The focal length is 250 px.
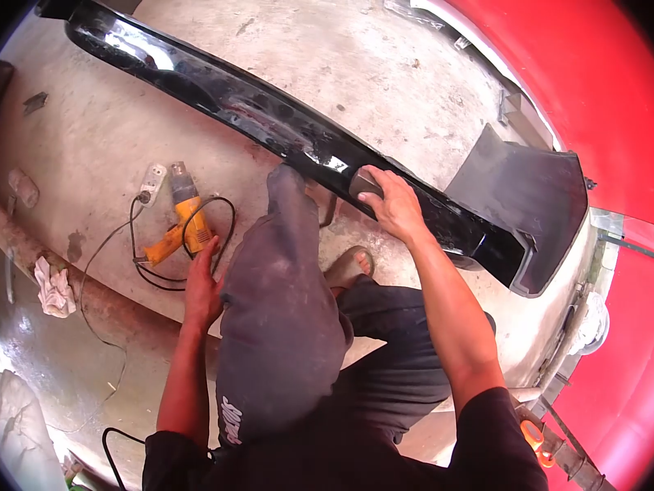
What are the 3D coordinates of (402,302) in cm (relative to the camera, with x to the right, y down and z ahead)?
(18.8, 14.1, 59.1)

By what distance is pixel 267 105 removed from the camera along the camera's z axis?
393 mm

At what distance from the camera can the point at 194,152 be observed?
0.567m

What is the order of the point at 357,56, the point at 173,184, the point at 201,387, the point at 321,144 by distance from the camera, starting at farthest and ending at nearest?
the point at 357,56 → the point at 173,184 → the point at 321,144 → the point at 201,387

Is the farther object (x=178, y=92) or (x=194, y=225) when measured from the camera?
(x=194, y=225)

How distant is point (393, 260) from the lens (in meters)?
0.794

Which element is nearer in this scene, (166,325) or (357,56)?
(166,325)

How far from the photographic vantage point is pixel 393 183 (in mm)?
399

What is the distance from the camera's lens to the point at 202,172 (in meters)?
0.584

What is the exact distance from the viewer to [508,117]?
77.8 cm

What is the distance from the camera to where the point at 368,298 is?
24.29 inches

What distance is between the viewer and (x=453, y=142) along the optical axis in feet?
2.489

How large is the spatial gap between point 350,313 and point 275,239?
0.366 meters

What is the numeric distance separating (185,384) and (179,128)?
1.985ft

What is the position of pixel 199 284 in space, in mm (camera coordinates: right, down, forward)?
(-207, 61, 364)

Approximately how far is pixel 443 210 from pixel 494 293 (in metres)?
0.777

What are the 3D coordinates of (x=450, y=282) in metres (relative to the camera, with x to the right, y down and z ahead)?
(0.184, 0.054, 0.339)

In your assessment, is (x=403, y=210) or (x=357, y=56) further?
(x=357, y=56)

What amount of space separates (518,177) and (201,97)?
3.343 ft

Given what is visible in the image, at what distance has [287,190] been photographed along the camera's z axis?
37.6cm

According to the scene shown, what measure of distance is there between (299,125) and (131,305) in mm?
528

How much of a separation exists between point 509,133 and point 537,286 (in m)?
0.761

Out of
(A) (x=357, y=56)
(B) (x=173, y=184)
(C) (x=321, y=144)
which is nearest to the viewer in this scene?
(C) (x=321, y=144)
